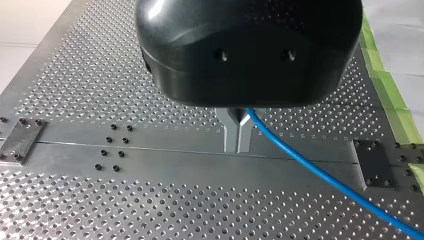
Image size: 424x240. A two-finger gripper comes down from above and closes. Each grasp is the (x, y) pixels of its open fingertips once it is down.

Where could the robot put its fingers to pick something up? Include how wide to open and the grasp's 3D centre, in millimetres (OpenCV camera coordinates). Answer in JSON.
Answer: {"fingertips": [[308, 204], [330, 186]], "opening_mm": 28, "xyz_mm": [88, 56, 257]}

